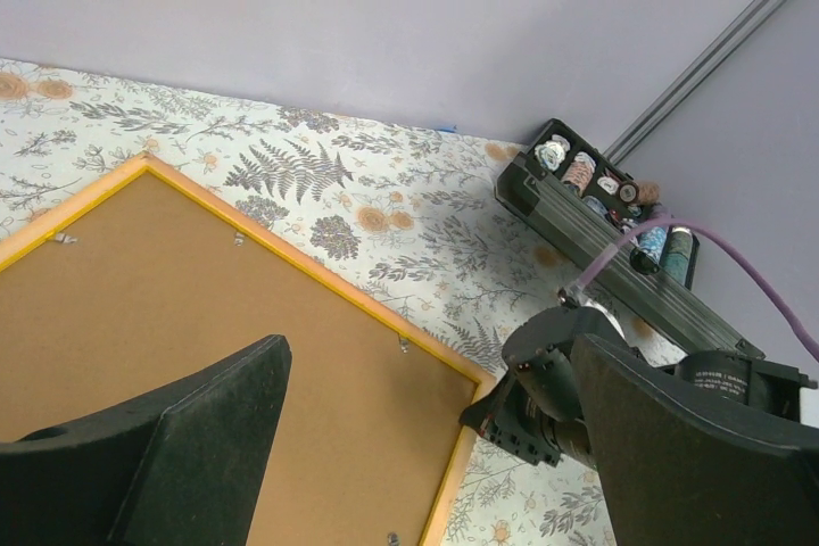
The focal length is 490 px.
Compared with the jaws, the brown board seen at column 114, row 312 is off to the left.
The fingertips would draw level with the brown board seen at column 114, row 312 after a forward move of 16cm.
